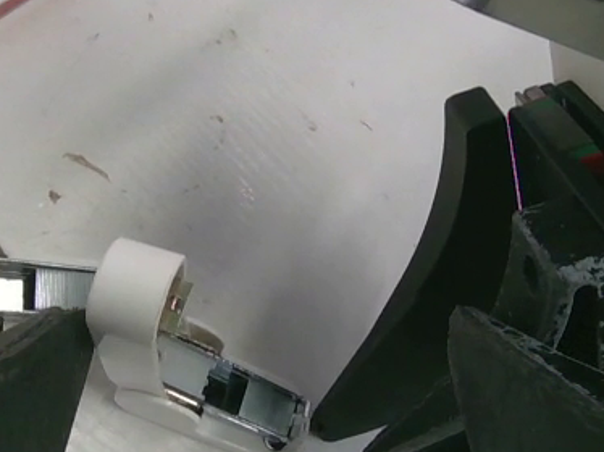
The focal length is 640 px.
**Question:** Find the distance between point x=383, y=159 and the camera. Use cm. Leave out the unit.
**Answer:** 28.4

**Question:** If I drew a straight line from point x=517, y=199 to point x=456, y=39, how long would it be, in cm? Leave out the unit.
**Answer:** 19.9

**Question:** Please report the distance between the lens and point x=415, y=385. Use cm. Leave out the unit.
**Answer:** 20.4

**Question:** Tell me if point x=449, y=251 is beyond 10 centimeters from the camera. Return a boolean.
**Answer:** True

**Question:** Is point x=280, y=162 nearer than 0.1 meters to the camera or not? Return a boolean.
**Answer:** False

